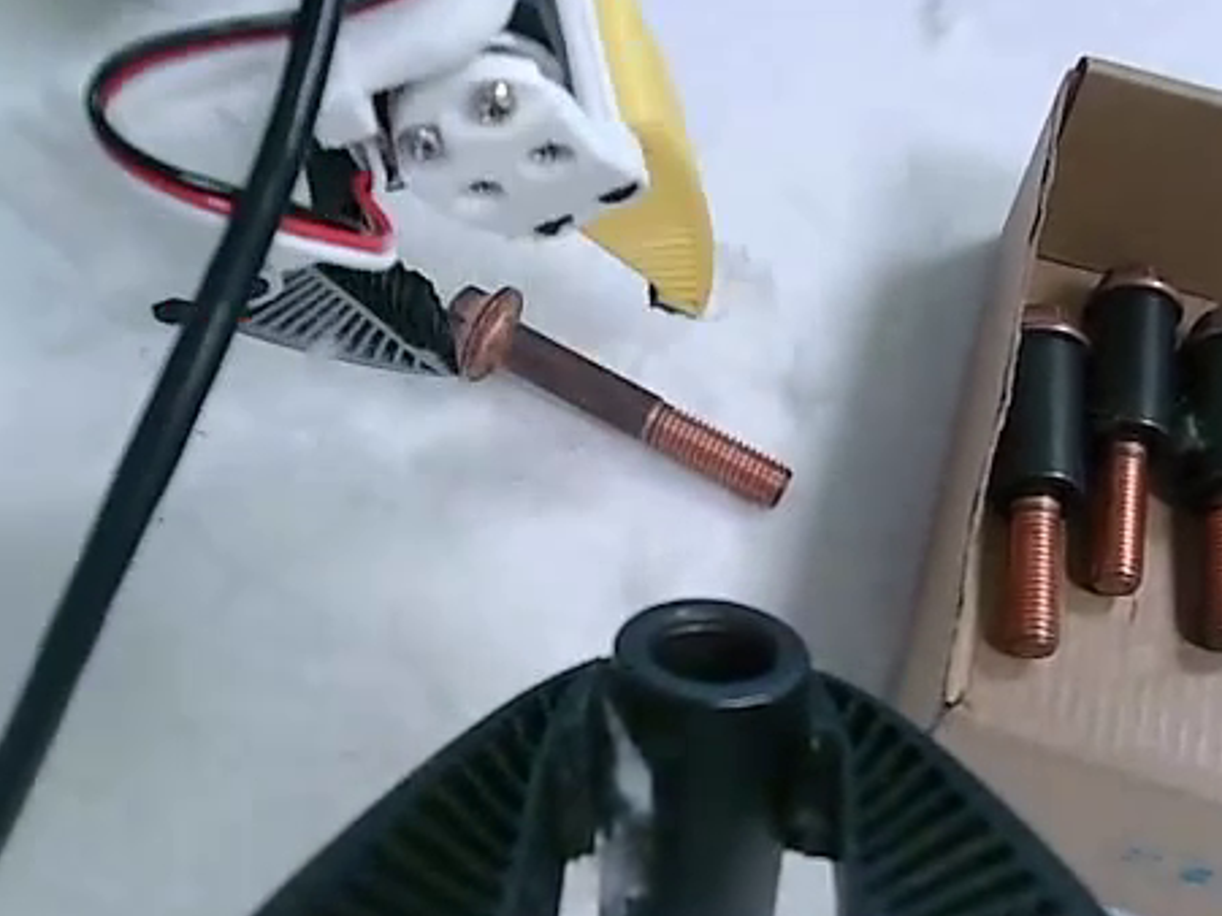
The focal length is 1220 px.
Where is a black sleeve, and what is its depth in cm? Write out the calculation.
Location: (705, 792)
Edges: (611, 776), (791, 815)
Size in pixels = √((791 − 611)² + (815 − 776)²) = 184 px
Actual size ≈ 1.9 cm
Distance from the camera = focal length × actual size / size in pixels = 1220 × 1.9 / 184 = 12.6 cm
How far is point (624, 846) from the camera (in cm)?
12.4
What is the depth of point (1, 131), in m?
0.135
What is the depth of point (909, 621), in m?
0.230
